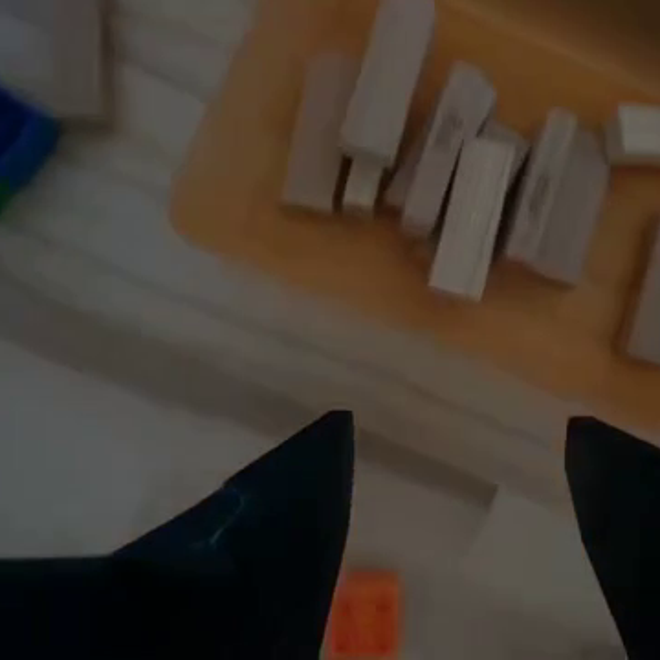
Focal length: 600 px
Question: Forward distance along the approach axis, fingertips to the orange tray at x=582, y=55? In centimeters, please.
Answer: 24.3 centimeters

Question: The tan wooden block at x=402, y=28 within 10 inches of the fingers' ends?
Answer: Yes

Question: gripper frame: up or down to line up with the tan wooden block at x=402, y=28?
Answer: Up

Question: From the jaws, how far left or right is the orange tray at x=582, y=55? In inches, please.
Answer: 3.0 inches to the right

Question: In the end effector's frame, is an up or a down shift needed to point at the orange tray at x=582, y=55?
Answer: Up

